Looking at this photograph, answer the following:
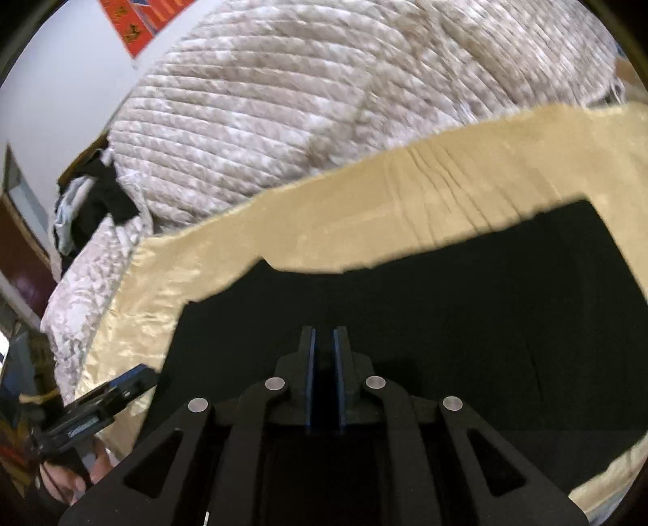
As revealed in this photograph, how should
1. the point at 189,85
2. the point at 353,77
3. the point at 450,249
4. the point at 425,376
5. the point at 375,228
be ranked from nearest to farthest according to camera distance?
1. the point at 425,376
2. the point at 450,249
3. the point at 375,228
4. the point at 353,77
5. the point at 189,85

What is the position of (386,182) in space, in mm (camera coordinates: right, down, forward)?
(78, -107, 281)

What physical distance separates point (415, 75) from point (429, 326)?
419 mm

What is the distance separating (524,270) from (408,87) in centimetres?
38.1

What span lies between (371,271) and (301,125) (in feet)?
1.113

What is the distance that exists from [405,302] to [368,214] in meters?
0.138

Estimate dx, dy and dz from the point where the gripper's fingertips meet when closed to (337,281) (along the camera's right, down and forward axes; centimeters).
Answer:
(0.9, -2.9, 4.8)

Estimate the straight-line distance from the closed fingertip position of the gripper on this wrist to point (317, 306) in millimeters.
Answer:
37

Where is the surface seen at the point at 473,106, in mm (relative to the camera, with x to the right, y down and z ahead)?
(278, -303, 321)

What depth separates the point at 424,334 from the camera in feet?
0.380

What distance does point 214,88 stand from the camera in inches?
14.41

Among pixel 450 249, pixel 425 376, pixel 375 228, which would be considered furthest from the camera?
pixel 375 228

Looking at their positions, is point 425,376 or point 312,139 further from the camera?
point 312,139

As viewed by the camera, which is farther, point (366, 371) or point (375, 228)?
point (375, 228)

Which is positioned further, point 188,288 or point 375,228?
point 188,288

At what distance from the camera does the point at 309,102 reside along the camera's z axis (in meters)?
0.355

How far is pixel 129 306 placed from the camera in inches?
14.98

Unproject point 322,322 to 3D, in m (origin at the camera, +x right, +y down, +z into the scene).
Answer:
(0.000, 0.032, 0.150)

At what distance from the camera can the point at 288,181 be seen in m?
0.450

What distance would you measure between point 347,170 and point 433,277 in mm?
271

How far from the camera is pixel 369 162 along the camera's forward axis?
0.347 m

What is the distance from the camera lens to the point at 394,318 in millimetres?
131

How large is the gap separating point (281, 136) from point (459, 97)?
1.114 feet

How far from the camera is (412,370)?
0.105 m

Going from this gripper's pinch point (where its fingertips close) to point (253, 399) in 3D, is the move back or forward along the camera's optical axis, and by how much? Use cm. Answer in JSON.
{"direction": "back", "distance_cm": 6.7}

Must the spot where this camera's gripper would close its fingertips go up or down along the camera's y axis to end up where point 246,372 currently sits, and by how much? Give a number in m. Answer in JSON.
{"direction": "down", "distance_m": 0.028}

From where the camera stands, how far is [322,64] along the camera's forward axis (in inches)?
11.91
